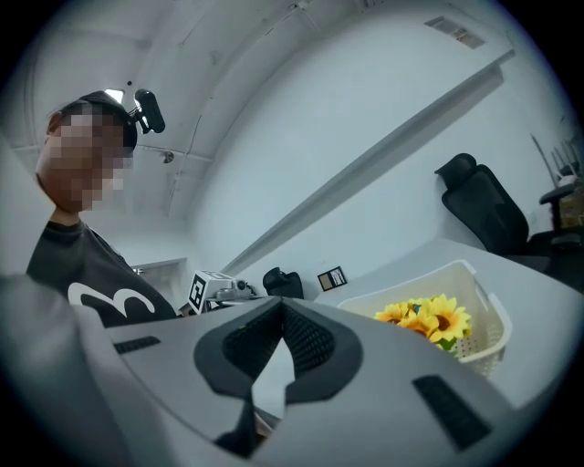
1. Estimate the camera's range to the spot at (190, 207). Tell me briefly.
The z-distance from the camera to the spot at (190, 207) is 245.3 cm.
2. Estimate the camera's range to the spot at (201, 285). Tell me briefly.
The z-distance from the camera to the spot at (201, 285) is 21.2 cm.
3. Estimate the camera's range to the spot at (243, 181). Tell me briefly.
The z-distance from the camera to the spot at (243, 181) is 145.1 cm.
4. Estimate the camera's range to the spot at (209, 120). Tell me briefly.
The z-distance from the camera to the spot at (209, 120) is 131.0 cm.
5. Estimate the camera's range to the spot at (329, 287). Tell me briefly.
The z-distance from the camera to the spot at (329, 287) is 109.0 cm.
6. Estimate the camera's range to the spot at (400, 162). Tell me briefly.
The z-distance from the camera to the spot at (400, 162) is 73.1 cm.
